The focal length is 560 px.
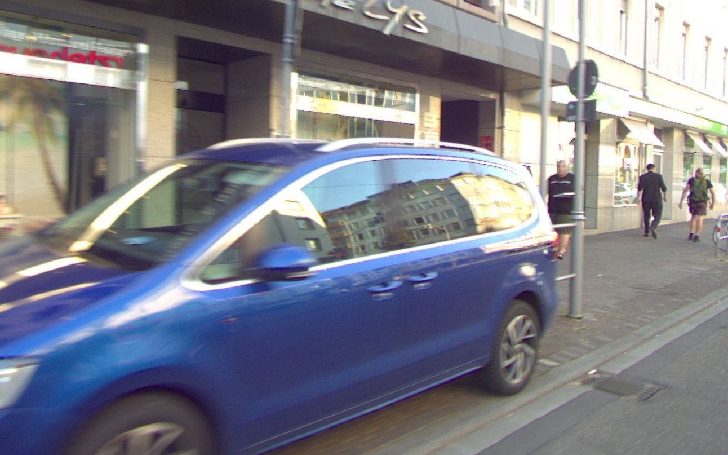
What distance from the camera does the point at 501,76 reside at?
11835 millimetres

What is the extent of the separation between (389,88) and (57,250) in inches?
327

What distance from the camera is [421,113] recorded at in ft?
32.7

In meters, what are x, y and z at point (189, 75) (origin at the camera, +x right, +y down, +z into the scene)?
(-2.96, -2.48, 9.07)

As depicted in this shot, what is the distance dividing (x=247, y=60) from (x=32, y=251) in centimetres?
581

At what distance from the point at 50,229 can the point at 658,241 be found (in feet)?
46.4

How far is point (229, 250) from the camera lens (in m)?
4.16

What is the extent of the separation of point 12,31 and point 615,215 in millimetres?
15656

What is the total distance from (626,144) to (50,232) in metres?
18.7

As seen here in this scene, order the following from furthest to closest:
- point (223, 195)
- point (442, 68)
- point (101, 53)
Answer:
point (442, 68) → point (101, 53) → point (223, 195)

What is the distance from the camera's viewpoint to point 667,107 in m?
18.3

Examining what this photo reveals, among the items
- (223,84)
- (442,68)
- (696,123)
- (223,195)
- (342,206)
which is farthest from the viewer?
(696,123)

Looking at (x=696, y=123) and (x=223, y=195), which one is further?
(x=696, y=123)

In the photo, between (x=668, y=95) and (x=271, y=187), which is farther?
(x=668, y=95)

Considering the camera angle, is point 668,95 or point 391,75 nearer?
point 391,75

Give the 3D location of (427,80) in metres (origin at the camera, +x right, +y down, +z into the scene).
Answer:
(1.11, -2.50, 10.01)

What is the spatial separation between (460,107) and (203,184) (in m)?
10.1

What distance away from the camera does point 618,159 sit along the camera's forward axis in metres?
16.8

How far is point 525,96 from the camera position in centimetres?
1258

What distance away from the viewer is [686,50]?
2091 centimetres

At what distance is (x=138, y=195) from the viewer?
11.3 feet

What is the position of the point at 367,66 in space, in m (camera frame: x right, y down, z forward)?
(0.05, -2.46, 8.85)

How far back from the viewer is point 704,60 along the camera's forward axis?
22.7 m
